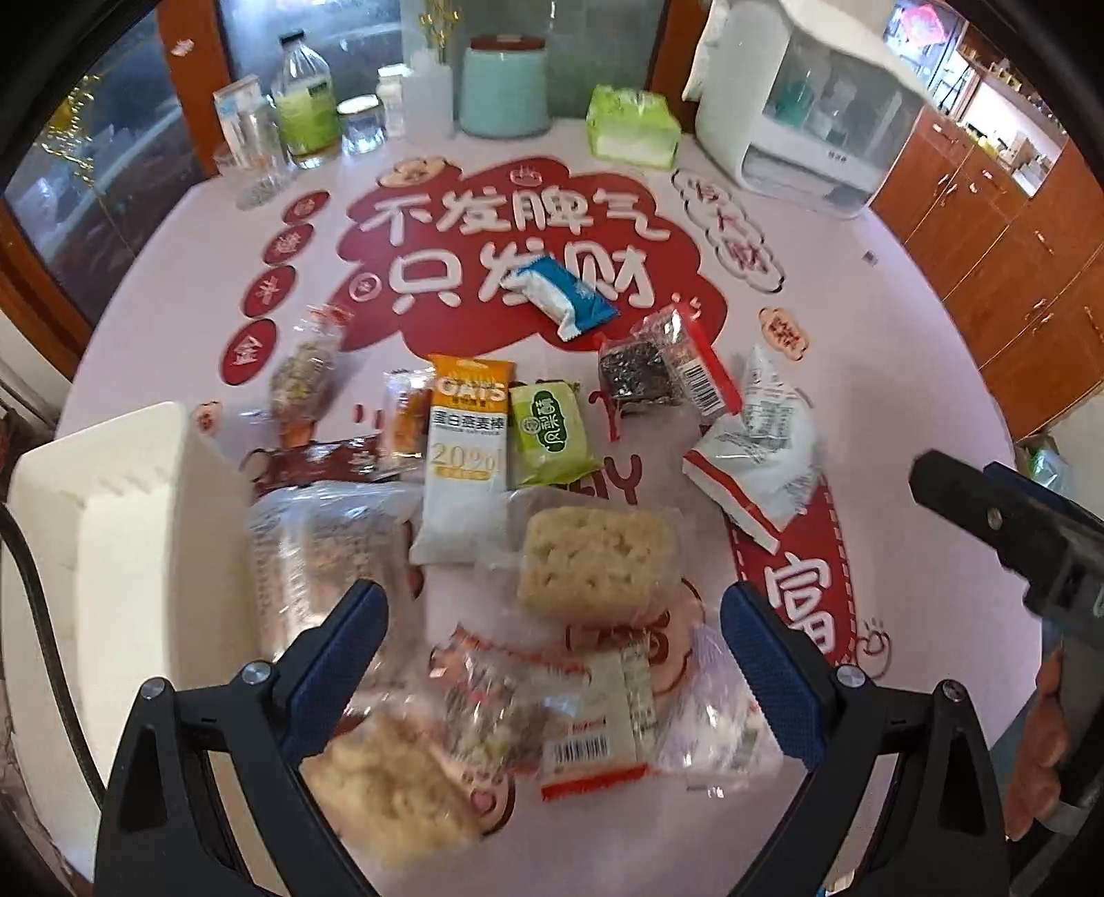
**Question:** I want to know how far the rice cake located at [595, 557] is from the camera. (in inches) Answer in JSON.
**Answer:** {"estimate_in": 7.8}

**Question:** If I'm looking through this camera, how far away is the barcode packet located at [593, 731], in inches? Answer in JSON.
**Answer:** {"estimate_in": 7.1}

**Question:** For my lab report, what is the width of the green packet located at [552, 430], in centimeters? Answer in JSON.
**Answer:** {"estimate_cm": 4.1}

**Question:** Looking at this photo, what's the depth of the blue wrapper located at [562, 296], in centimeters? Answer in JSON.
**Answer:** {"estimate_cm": 26.4}

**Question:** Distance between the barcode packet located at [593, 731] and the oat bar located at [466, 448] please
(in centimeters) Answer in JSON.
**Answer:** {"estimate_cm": 16.2}

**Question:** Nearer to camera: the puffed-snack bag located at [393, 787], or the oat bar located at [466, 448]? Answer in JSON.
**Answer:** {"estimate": "puffed-snack bag"}

